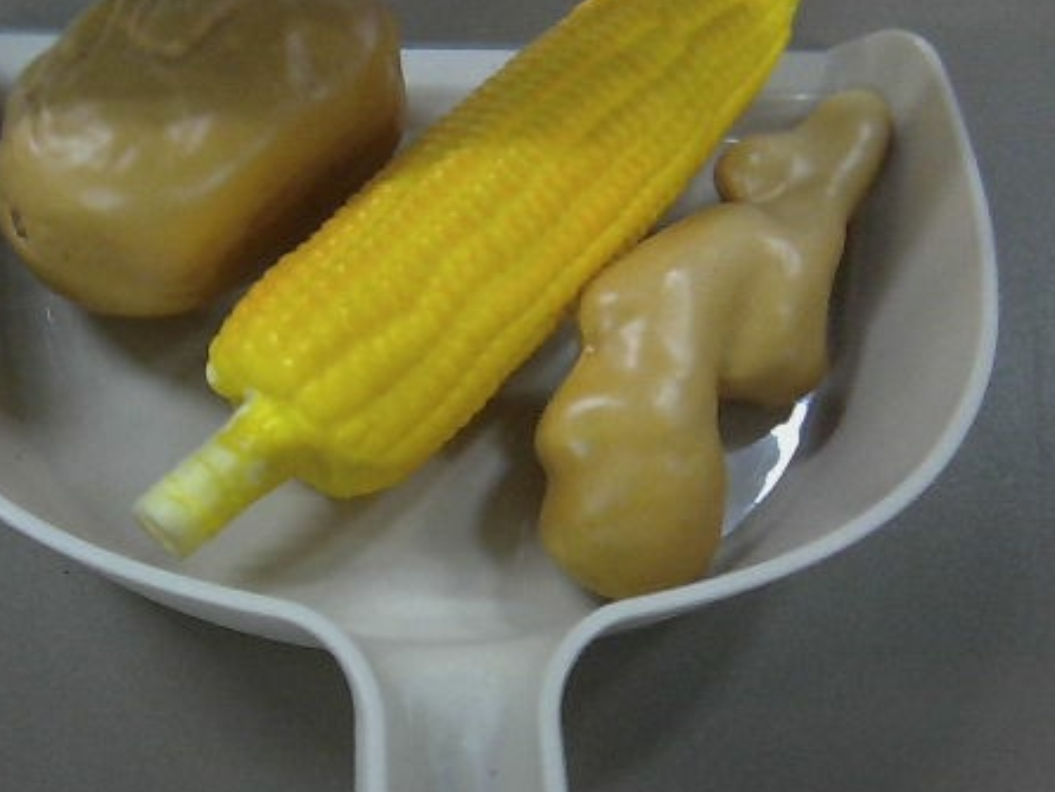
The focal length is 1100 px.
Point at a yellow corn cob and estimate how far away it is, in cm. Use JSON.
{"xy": [387, 328], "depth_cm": 20.5}
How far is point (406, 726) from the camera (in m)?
0.16
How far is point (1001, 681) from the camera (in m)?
0.23
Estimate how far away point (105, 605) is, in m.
0.23
